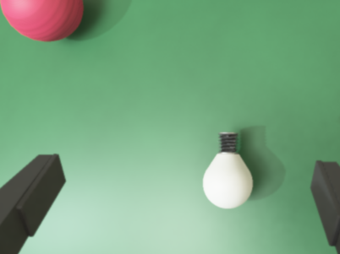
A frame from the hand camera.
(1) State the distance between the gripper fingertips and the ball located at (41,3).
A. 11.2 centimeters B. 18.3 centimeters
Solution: B
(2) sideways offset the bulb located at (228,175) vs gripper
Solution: Right: 1.7 centimeters.
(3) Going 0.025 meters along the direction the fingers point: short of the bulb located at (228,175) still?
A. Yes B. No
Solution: A
